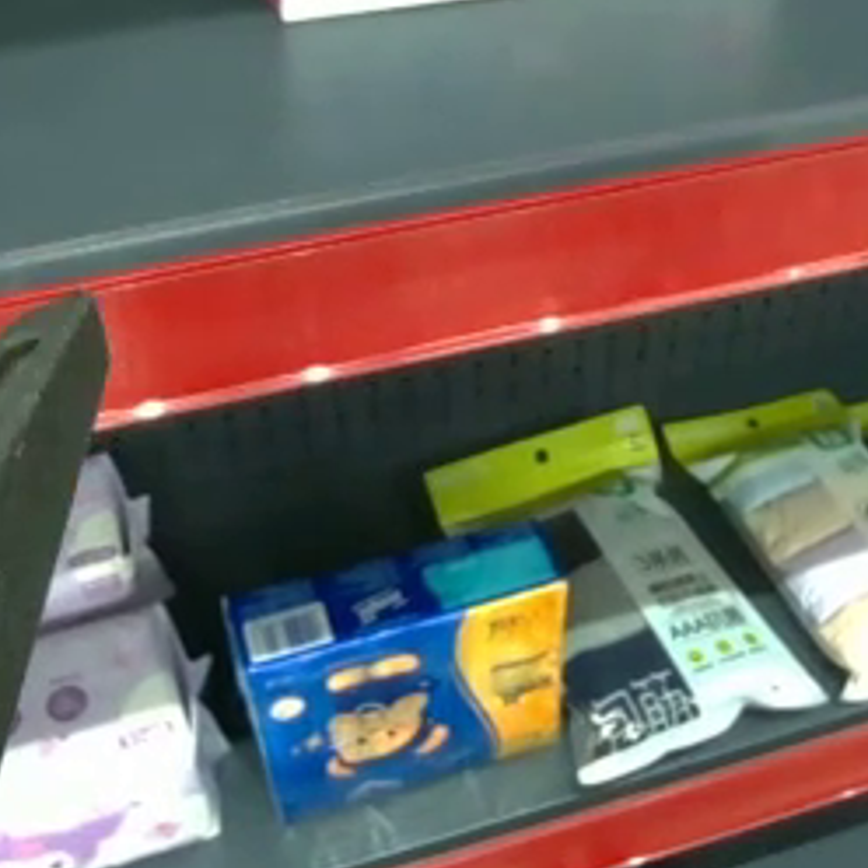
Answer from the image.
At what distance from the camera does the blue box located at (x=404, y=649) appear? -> 54.1 centimeters from the camera.
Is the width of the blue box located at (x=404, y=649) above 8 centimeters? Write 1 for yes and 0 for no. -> 1
